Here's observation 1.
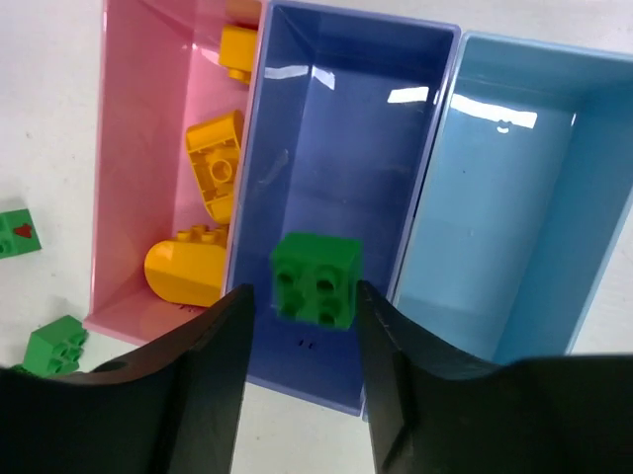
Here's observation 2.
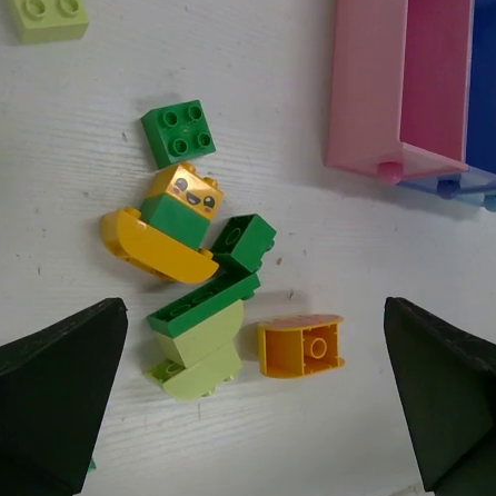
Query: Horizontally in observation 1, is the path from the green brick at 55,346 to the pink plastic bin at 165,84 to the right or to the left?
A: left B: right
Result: B
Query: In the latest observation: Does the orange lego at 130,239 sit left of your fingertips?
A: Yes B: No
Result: A
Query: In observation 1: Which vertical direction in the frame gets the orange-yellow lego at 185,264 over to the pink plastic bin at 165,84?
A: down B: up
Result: B
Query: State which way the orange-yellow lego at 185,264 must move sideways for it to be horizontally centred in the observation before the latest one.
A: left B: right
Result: B
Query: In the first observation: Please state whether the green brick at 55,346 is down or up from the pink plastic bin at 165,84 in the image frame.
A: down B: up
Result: A
